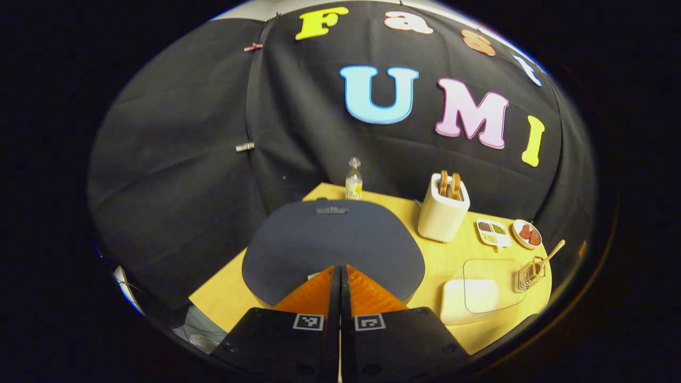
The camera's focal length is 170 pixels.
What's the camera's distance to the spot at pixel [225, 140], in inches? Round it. 26 inches.
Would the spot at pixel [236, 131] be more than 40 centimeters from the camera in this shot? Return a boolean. True
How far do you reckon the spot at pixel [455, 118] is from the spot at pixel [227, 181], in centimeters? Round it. 110 centimeters.
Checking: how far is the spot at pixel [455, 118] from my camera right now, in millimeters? 512 millimeters.
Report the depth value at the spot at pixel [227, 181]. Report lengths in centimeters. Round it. 72 centimeters.
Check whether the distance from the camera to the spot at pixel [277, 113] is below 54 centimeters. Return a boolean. False
